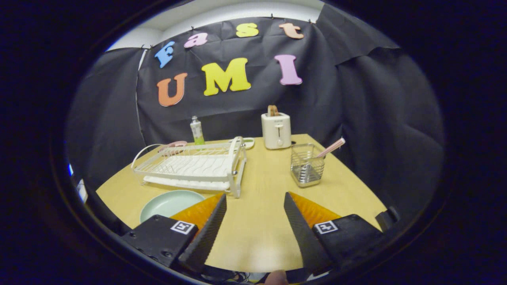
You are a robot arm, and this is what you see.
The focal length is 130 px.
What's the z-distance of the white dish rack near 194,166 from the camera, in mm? Roughly 445 millimetres
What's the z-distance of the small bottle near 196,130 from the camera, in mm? Roughly 620 millimetres
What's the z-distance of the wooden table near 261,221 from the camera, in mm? Roughly 210 millimetres
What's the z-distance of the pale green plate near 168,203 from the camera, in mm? Roughly 240 millimetres
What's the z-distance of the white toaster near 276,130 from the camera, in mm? Roughly 550 millimetres
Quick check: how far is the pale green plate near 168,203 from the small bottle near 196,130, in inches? Roughly 18.6 inches
